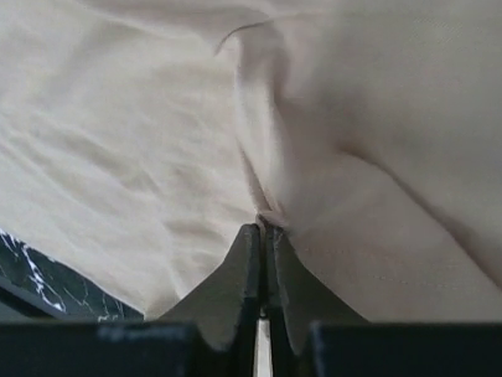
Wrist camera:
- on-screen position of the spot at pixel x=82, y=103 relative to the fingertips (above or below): above
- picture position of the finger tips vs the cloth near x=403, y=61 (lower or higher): lower
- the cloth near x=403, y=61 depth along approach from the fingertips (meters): 0.031
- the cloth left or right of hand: right
